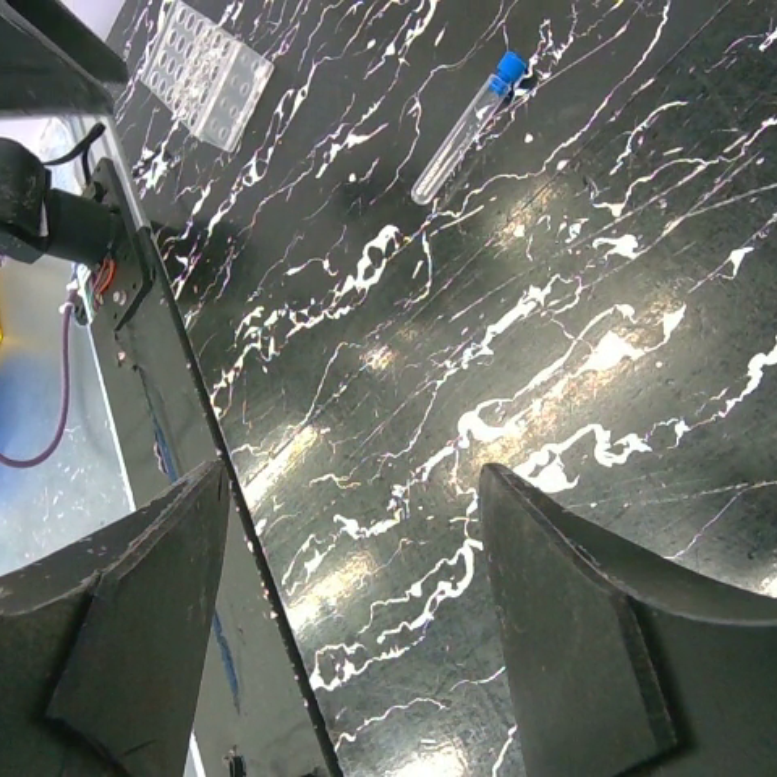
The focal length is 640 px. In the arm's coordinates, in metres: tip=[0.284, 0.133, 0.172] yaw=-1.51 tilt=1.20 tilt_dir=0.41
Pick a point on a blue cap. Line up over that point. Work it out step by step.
Blue cap: pixel (512, 65)
Going straight down, the gripper lands at: (612, 496)
Offset right in the picture ≈ -0.027 m
Offset up in the picture ≈ 0.218 m
Picture right, in the arm's axes = (cos(yaw), sin(yaw)) = (cos(-1.51), sin(-1.51)) = (0.061, -0.998)
Picture up, in the arm's axes = (-sin(yaw), cos(yaw)) = (0.998, 0.061)
Move = offset right × picture right + offset up × picture up = -0.027 × (0.061, -0.998) + 0.218 × (0.998, 0.061) = (0.216, 0.040) m
Goal = tip + move = (0.284, 0.133) + (0.216, 0.040) = (0.500, 0.173) m
Length of the move = √(0.216² + 0.040²) = 0.220 m
Already lined up (within 0.02 m)? 0.220 ≥ 0.02, so no
